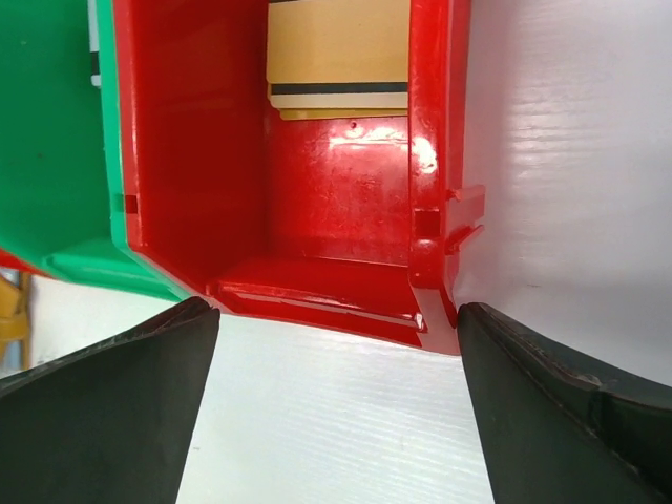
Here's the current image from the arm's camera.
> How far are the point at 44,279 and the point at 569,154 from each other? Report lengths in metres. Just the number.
0.357
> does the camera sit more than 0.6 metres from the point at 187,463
No.
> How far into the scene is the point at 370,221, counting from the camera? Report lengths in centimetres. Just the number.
20.7
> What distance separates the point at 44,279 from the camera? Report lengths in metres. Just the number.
0.341
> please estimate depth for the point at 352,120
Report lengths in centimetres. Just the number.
20.0
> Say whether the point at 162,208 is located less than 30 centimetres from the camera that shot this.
Yes.
